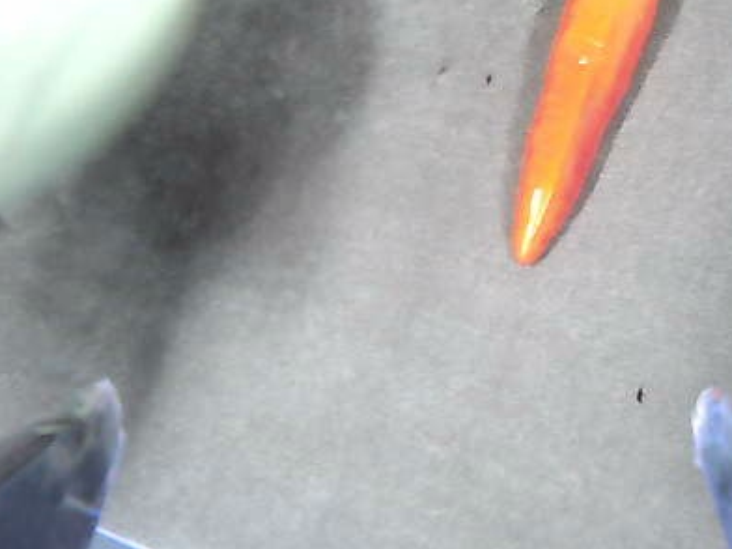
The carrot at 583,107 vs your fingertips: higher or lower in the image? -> higher
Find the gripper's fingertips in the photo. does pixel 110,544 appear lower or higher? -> lower
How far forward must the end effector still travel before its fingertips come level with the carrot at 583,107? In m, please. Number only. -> 0.237
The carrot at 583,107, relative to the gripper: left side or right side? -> right
